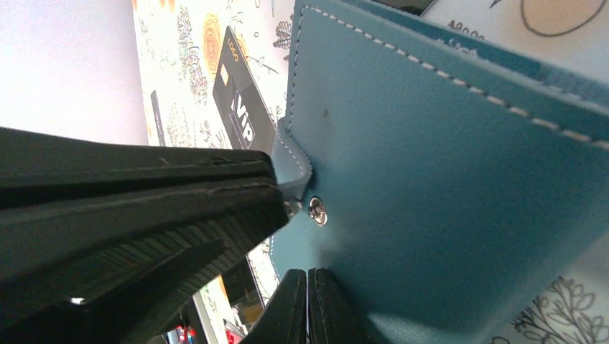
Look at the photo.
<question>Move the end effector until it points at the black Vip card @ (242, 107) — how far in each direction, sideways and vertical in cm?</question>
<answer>Left 3.8 cm, up 3.3 cm</answer>
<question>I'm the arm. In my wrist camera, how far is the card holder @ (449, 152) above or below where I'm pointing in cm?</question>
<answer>Up 5.3 cm</answer>
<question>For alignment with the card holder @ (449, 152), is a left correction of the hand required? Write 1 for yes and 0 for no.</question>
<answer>0</answer>
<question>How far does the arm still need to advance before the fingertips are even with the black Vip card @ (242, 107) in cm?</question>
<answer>9.1 cm</answer>
